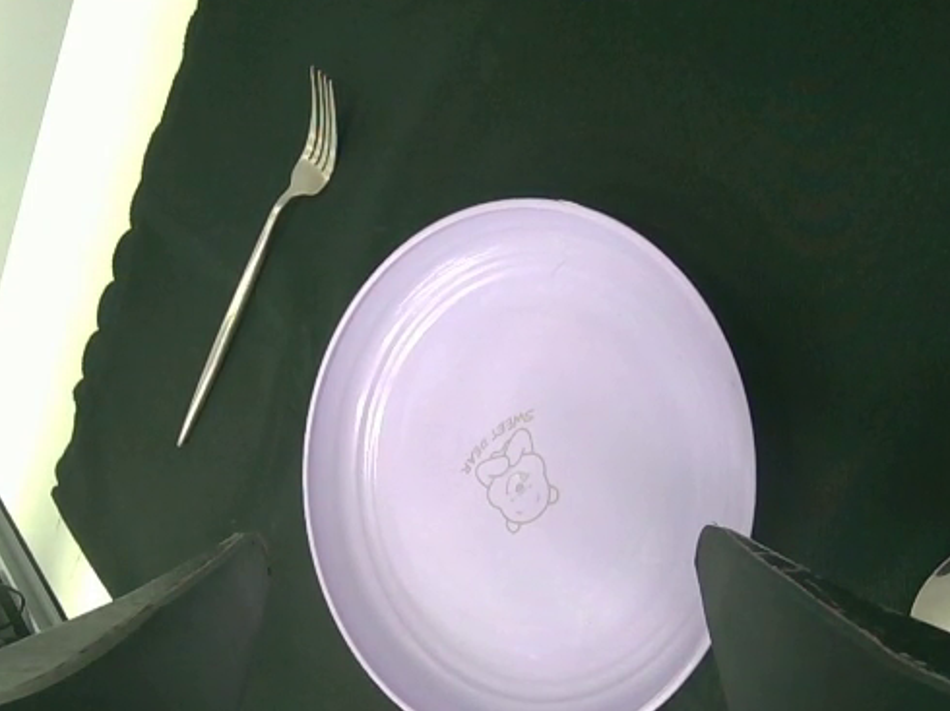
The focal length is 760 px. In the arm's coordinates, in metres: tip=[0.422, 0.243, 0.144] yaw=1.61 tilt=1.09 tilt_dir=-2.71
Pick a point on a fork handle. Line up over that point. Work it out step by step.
Fork handle: at (245, 285)
Going straight down, the gripper lands at: (706, 538)
Offset right in the image ≈ -0.247 m
Offset up in the image ≈ 0.132 m
Image right, in the arm's axes = (cos(yaw), sin(yaw)) = (cos(1.61), sin(1.61)) = (-0.039, 0.999)
Image up, in the arm's axes = (-sin(yaw), cos(yaw)) = (-0.999, -0.039)
Move = offset right * image right + offset up * image up = -0.247 * (-0.039, 0.999) + 0.132 * (-0.999, -0.039) = (-0.122, -0.252) m
Goal = tip + move = (0.422, 0.243) + (-0.122, -0.252) = (0.300, -0.009) m
Distance to move = sqrt((-0.122)^2 + (-0.252)^2) = 0.280 m
Lined up before the move (within 0.02 m)? 0.280 >= 0.02, so no
